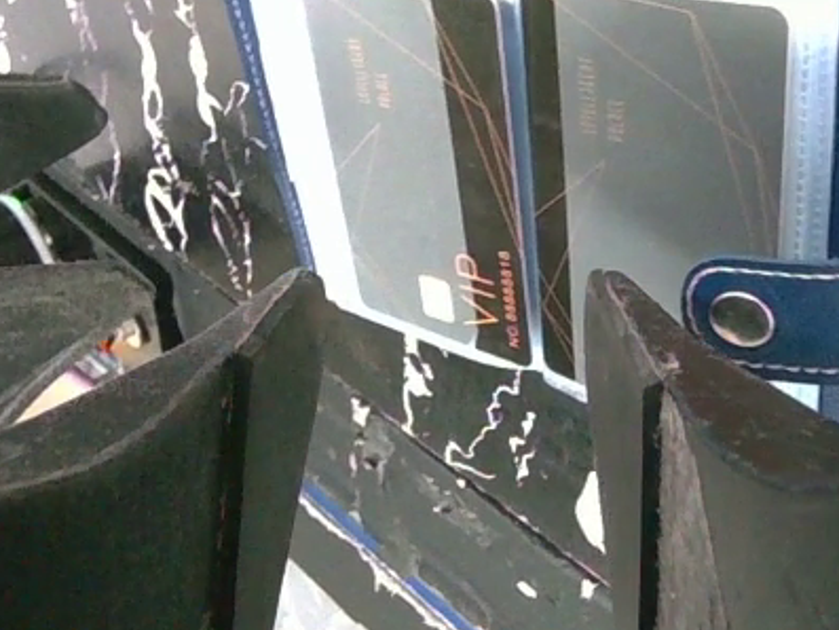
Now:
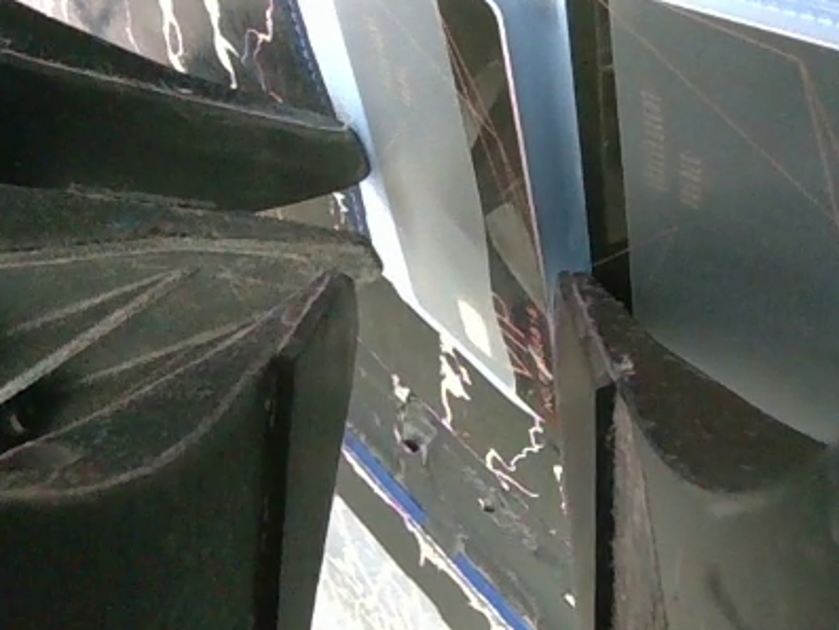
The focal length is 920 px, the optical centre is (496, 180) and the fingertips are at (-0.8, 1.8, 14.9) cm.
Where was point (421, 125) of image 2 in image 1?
[398, 120]
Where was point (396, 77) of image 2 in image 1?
[374, 84]
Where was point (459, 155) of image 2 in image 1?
[439, 135]
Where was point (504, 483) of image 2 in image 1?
[460, 476]
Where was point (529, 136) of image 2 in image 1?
[502, 110]
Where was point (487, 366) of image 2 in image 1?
[448, 336]
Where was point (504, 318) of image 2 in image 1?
[469, 274]
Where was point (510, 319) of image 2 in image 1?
[476, 271]
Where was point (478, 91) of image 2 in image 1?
[468, 73]
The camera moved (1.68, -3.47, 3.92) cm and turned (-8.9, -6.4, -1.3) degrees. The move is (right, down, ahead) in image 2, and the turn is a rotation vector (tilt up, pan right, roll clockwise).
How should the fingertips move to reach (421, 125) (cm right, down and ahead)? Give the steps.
In image 1: (398, 120)
Lens distortion: small
Without the rotation = (398, 120) rotated by (8.9, 6.4, 1.3) degrees = (503, -27)
Shift in y = -27 − 125 = -152 px
Pixels from centre = -27 − 180 = -207 px
Depth = (focal length × move down − pixels from centre × move ahead) / shift = (920 × (-3.47) − (-207) × 3.92) / (-152) = (-3192.4 − (-811.44)) / (-152) = -2380.96 / (-152) = 15.7 cm
Right of the camera = (x − centre x) × depth / focal length = (421 − 496) × 15.7 / 920 = -1.3 cm
Down from the camera = (y − centre y) × depth / focal length = (125 − 180) × 15.7 / 920 = -0.9 cm
From the fingertips = (right, down, depth) − fingertips = (-1.3, -0.9, 15.7) − (-0.8, 1.8, 14.9) = (-0.5, -2.7, 0.8) cm
Between the fingers? no
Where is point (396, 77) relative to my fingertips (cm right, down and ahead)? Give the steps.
In image 1: (374, 84)
Lens distortion: small
Without the rotation = (374, 84) rotated by (8.9, 6.4, 1.3) degrees = (480, -64)
Shift in y = -64 − 77 = -141 px
Pixels from centre = -64 − 180 = -244 px
Depth = (focal length × move down − pixels from centre × move ahead) / shift = (920 × (-3.47) − (-244) × 3.92) / (-141) = (-3192.4 − (-956.48)) / (-141) = -2235.92 / (-141) = 15.9 cm
Right of the camera = (x − centre x) × depth / focal length = (396 − 496) × 15.9 / 920 = -1.7 cm
Down from the camera = (y − centre y) × depth / focal length = (77 − 180) × 15.9 / 920 = -1.8 cm
From the fingertips = (right, down, depth) − fingertips = (-1.7, -1.8, 15.9) − (-0.8, 1.8, 14.9) = (-0.9, -3.6, 1.0) cm
Between the fingers? no
